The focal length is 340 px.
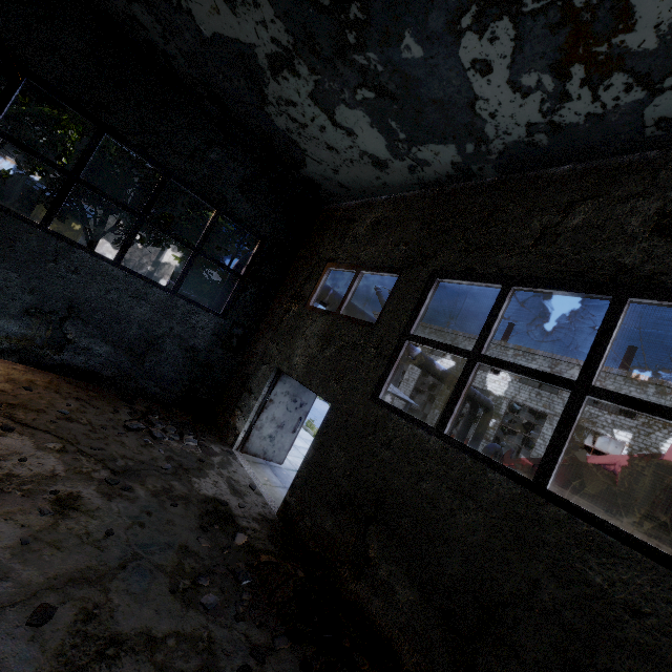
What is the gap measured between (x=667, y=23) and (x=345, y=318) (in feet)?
17.9

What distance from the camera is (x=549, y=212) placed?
4.70 m

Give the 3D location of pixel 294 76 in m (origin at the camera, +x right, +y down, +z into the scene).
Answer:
(-0.70, -4.41, 5.70)

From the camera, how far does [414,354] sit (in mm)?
15047

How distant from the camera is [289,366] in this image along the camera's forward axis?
7.69 meters

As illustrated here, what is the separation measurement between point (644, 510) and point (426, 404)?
45.0 metres

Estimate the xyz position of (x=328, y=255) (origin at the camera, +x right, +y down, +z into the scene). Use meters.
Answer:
(-0.20, -2.04, 8.54)

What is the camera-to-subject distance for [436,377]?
18.1 m

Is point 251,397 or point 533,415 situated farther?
point 533,415

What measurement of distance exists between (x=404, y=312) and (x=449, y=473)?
271 cm

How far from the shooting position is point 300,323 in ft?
26.6

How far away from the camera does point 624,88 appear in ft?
11.9

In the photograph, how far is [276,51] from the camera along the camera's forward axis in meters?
5.40

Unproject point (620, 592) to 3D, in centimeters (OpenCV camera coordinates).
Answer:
(237, 215, 281)

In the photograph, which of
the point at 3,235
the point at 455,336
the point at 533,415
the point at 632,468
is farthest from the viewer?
the point at 533,415

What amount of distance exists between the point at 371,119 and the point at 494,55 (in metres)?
2.29

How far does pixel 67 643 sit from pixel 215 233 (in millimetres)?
13579

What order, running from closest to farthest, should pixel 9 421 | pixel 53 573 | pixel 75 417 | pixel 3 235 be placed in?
1. pixel 53 573
2. pixel 9 421
3. pixel 75 417
4. pixel 3 235

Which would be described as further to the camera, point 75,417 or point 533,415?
point 533,415

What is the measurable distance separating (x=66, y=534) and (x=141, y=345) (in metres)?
5.15

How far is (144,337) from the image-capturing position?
7.98 m

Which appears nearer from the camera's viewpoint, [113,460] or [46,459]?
[46,459]

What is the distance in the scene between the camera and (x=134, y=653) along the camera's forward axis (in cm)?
277
